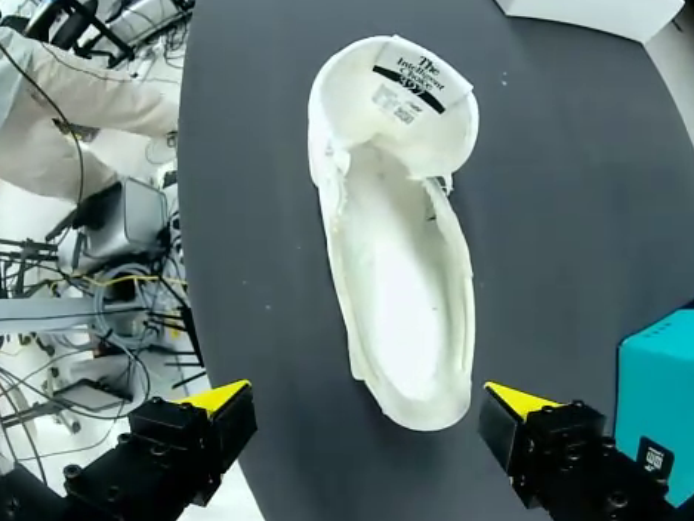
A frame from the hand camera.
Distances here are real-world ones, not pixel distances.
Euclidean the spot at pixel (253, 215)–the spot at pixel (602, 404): 40.3 centimeters.
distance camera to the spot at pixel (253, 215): 27.1 centimeters.
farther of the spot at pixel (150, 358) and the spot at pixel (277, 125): The spot at pixel (150, 358).
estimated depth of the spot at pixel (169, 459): 5.6 centimeters.
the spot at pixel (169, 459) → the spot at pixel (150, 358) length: 95.6 centimeters.
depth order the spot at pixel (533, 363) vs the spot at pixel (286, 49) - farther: The spot at pixel (286, 49).
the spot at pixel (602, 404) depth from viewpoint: 22.1 centimeters.
